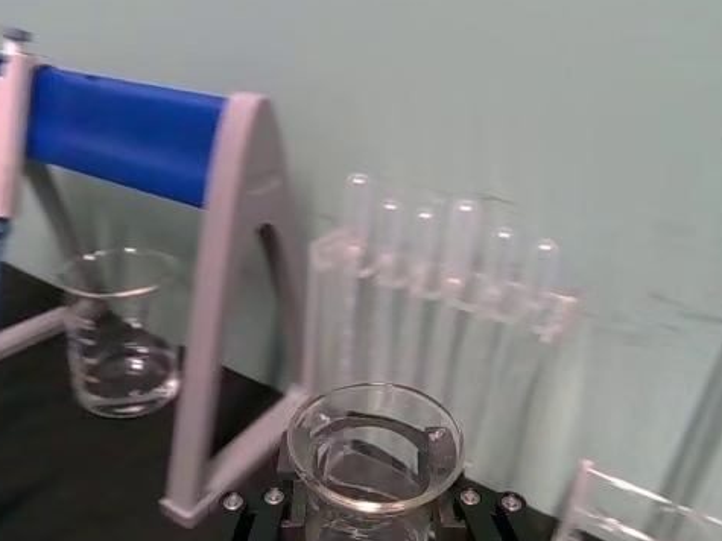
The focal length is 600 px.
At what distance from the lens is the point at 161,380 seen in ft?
1.635

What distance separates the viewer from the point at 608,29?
12.37 inches

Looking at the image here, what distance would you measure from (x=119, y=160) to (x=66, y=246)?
23.4 centimetres

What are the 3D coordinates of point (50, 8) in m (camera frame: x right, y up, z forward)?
(-0.290, 0.245, 0.541)

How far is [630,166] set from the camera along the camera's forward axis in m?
0.331

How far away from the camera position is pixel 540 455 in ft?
1.388

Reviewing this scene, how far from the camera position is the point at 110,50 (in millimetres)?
519

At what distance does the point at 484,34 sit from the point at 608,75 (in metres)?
0.074

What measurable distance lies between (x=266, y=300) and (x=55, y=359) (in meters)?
0.217

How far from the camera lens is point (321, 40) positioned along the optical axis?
1.331 feet

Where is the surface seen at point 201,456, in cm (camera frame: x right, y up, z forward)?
(-10.4, -12.1, 38.7)

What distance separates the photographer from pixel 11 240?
70.4 cm

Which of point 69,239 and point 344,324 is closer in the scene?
point 344,324

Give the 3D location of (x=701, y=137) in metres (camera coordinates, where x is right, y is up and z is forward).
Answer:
(0.174, 0.068, 0.309)

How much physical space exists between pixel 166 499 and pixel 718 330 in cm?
35.5

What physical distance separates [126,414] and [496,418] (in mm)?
293

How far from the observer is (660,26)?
0.302m

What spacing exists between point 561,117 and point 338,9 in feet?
0.533

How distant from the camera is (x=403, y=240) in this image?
0.369 m

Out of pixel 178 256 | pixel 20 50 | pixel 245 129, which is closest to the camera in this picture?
pixel 245 129

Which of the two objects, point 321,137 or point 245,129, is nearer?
point 245,129

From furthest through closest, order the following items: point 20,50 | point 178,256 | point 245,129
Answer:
point 178,256 > point 20,50 > point 245,129
